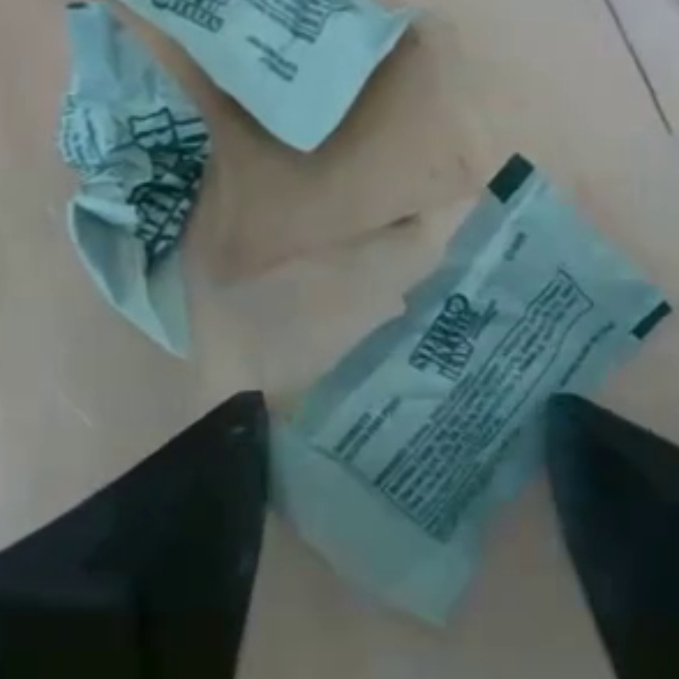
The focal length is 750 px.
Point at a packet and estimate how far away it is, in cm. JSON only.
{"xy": [409, 442], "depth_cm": 10.5}
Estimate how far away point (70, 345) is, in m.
0.109
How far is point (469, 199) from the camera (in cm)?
11.5
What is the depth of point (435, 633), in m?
0.103
